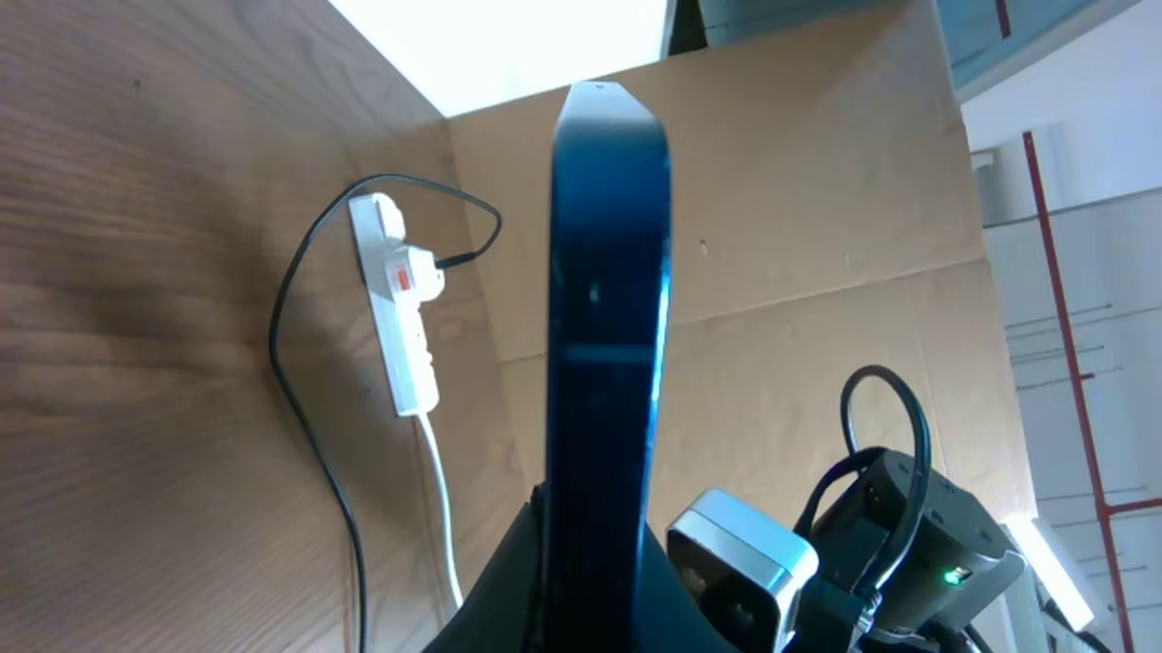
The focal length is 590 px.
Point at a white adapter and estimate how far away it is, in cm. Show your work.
Pixel: (402, 274)
Endpoints: (384, 194), (435, 407)
Size in the image = √((435 - 384)² + (407 - 194)²) = 219 px
Real size ≈ 20.8 cm
Depth = focal length · real size / size in the image = 590 · 20.8 / 219 = 56.0 cm
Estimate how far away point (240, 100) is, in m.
0.40
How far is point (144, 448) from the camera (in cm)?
26.6
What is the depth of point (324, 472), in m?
0.41
